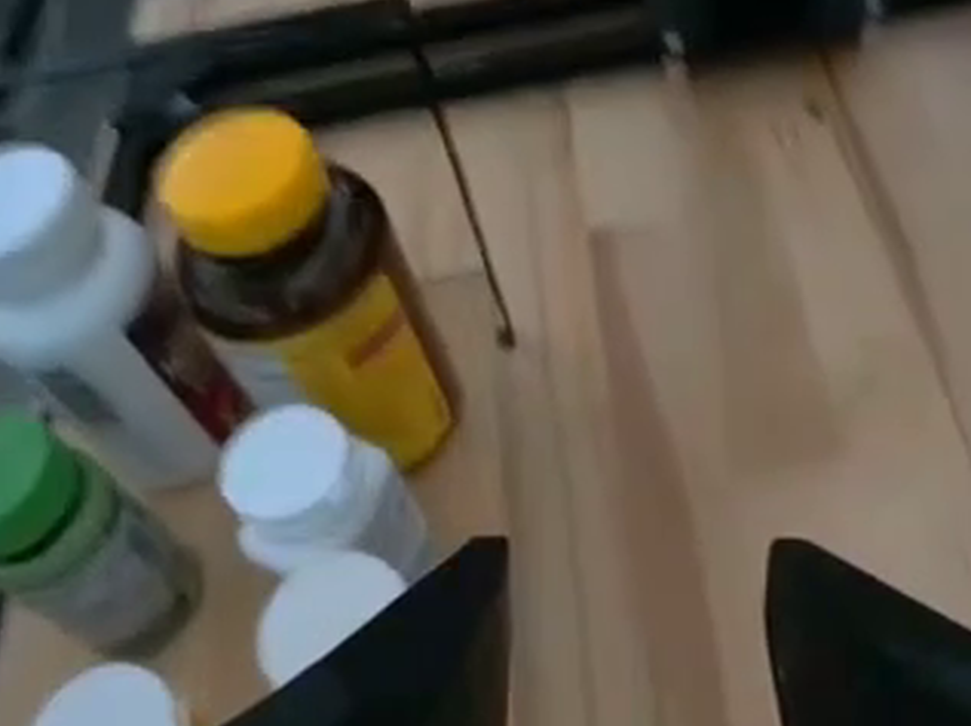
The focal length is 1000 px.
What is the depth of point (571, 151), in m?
0.534
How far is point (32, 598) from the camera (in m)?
0.311
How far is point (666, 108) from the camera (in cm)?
54.0
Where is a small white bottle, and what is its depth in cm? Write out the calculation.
Location: (317, 491)
Edge pixels: (218, 486), (408, 495)
Apparent span = √((408 - 218)² + (495 - 486)²) = 190 px
True span ≈ 5.9 cm
Depth = focal length × true span / apparent span = 1000 × 5.9 / 190 = 31.1 cm
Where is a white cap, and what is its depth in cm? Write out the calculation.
Location: (335, 592)
Edge pixels: (258, 652), (379, 558)
Apparent span = √((379 - 258)² + (652 - 558)²) = 153 px
True span ≈ 4.2 cm
Depth = focal length × true span / apparent span = 1000 × 4.2 / 153 = 27.5 cm
